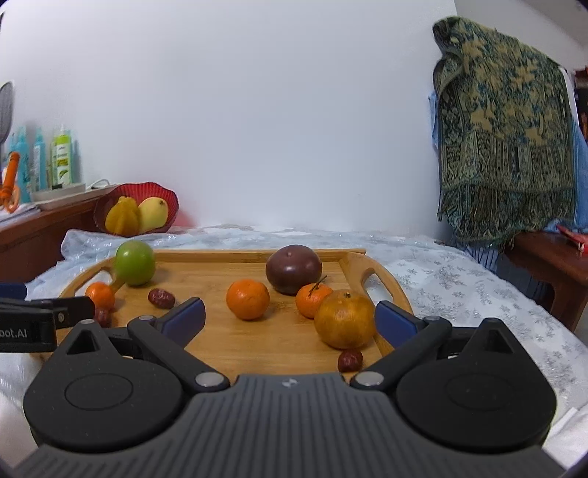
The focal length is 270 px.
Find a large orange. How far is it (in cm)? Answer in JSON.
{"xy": [248, 296], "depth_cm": 24.6}
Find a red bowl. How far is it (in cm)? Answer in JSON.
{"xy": [139, 191], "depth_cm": 63.8}
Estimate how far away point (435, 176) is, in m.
0.683
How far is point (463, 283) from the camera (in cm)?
34.4
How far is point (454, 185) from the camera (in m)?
0.589
